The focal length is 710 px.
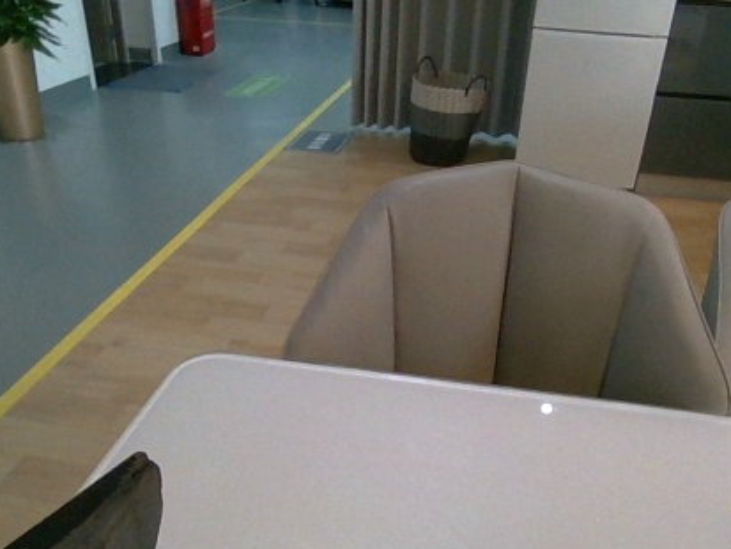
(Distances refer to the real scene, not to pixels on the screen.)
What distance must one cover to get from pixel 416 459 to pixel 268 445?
141 millimetres

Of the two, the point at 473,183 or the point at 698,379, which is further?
the point at 473,183

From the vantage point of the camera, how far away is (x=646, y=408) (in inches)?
28.19

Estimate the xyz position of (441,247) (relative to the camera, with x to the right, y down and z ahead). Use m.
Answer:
(0.088, -0.031, 0.819)

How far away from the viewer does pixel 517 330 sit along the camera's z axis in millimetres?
831

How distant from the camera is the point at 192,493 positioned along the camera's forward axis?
0.600 metres

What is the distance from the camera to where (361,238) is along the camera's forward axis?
0.817m

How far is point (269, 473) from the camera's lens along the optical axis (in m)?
0.624

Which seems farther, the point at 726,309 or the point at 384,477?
the point at 726,309

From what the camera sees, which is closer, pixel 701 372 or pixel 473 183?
pixel 701 372

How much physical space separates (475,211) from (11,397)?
5.183 feet

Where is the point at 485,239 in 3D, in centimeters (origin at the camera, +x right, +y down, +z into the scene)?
(13.9, -3.9, 81.9)

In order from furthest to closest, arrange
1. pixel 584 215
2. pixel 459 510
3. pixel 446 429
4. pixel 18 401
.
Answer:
pixel 18 401 > pixel 584 215 > pixel 446 429 > pixel 459 510

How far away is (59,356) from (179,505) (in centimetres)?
167.4

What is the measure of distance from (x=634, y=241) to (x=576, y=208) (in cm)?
7.4

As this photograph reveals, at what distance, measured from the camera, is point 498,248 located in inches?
32.31

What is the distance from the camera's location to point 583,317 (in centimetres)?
80.0

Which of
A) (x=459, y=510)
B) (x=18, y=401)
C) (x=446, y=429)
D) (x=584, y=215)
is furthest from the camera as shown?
(x=18, y=401)

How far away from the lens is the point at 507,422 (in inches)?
27.39

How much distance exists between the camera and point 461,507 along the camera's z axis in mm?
584

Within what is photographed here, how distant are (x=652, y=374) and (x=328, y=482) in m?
0.379

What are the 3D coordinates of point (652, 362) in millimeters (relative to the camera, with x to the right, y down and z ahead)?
(311, 95, 752)

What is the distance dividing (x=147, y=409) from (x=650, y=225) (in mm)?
572
